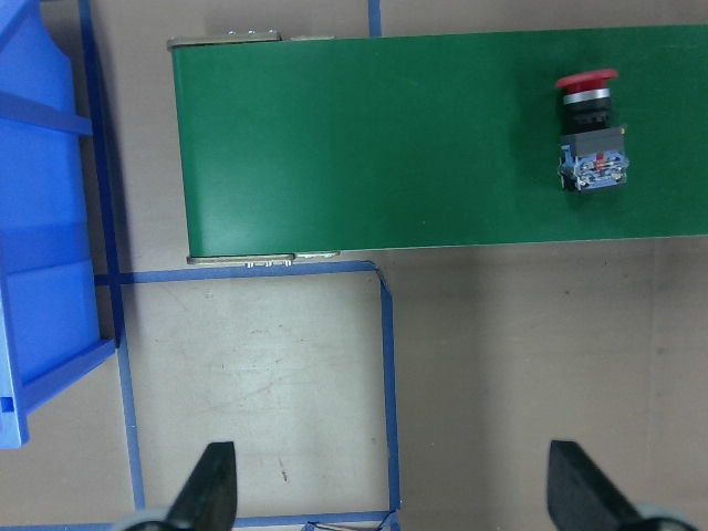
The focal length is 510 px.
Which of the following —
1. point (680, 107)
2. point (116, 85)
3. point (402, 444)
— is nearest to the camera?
point (680, 107)

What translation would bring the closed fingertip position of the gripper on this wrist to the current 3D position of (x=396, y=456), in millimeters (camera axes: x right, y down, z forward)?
(24, 118, 317)

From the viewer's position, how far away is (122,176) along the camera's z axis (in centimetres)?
44.1

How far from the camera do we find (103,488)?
0.48 meters

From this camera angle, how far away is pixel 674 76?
14.44 inches

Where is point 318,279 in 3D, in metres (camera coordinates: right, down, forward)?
(-0.034, 0.010, 0.454)

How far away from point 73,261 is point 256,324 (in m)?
0.16

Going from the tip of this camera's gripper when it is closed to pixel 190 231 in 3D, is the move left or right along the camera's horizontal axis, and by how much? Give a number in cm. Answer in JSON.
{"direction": "left", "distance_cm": 13.5}

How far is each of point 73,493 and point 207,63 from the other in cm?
41.0

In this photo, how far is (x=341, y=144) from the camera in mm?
372

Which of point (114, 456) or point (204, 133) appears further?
point (114, 456)

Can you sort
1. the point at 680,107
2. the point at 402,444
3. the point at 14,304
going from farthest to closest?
the point at 402,444 → the point at 680,107 → the point at 14,304

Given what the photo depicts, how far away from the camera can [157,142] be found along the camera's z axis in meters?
0.44

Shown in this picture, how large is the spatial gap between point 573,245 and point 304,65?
0.892 ft

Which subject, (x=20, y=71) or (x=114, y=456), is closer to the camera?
(x=20, y=71)

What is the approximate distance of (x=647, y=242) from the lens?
449mm

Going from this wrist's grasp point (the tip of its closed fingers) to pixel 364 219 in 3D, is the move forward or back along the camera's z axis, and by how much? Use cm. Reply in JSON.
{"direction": "forward", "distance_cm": 21.8}

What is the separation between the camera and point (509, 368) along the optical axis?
0.47 m

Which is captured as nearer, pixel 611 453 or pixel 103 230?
pixel 103 230

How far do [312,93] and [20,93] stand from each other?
0.20 metres

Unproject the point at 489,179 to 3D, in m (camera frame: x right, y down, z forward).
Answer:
(0.097, -0.064, 0.375)

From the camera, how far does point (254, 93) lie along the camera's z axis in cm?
36.6

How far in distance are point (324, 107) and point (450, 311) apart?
20.8 centimetres

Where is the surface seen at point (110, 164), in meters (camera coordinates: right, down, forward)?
(-0.212, -0.089, 0.440)

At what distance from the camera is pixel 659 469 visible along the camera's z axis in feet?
1.57

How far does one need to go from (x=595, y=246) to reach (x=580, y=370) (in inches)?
4.45

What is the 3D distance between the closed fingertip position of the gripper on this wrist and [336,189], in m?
0.25
